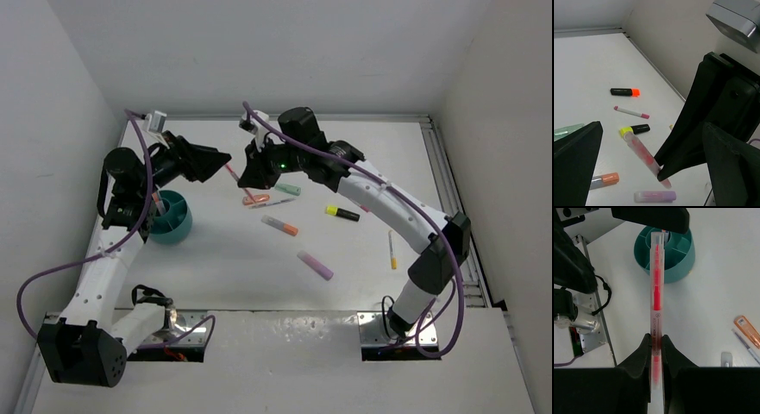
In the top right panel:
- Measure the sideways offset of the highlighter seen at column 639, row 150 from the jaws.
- 0.010 m left
